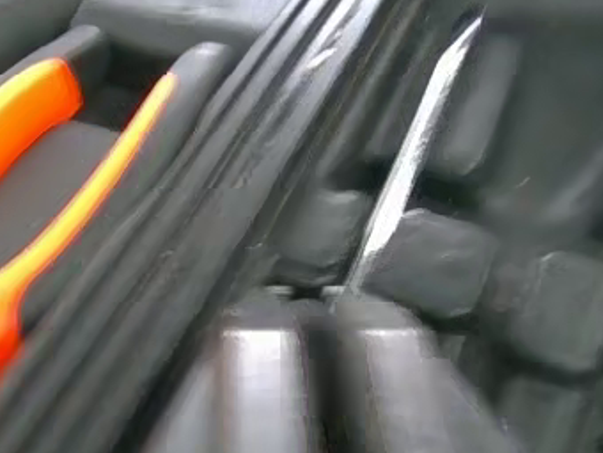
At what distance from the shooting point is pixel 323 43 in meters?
0.142

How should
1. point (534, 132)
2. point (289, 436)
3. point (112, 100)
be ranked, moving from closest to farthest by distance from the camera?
1. point (289, 436)
2. point (534, 132)
3. point (112, 100)

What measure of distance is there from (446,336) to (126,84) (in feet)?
0.344

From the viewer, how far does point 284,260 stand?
118 mm

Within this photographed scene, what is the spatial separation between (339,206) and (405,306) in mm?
25

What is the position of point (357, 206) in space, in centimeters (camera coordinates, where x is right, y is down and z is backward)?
(0.9, -0.3, -12.0)

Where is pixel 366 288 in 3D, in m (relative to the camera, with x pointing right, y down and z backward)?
(0.010, 0.009, -0.106)

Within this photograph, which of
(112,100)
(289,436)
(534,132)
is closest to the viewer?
(289,436)

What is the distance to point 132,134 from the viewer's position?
0.457ft

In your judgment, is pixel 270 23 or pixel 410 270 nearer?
pixel 410 270

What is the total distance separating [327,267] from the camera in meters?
0.110

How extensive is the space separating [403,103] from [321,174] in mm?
23

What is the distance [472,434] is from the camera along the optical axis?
67 millimetres

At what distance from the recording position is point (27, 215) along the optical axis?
5.38 inches

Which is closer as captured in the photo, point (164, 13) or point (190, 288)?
point (190, 288)

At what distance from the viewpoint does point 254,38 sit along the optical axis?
16.1 cm

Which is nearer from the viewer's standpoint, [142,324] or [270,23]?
[142,324]

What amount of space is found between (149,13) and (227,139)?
59 mm

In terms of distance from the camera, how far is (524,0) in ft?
0.537

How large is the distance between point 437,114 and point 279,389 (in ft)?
0.278

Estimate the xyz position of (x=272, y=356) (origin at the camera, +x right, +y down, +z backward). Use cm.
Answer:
(-0.3, 1.4, -7.4)

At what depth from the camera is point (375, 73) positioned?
0.457 feet
